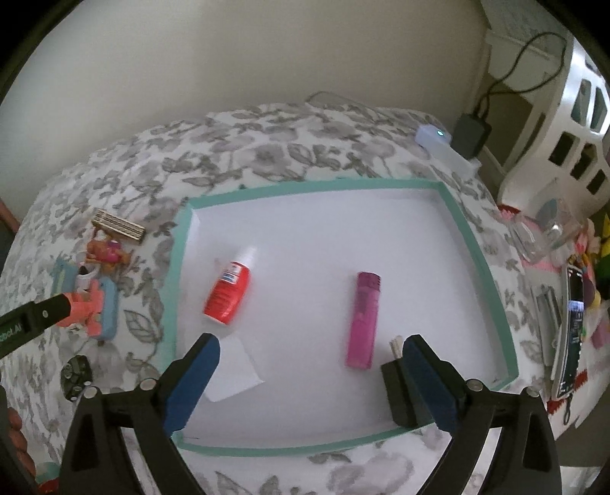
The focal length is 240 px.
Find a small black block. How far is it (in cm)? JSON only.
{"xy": [400, 392], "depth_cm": 13.6}
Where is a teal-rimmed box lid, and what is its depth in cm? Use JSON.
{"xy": [473, 245], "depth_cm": 19.9}
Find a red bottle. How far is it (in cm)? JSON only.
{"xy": [228, 293], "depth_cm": 17.9}
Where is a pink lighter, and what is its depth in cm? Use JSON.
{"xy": [364, 320], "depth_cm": 17.9}
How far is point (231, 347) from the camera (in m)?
0.152
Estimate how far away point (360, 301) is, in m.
0.187
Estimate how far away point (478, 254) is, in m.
0.192
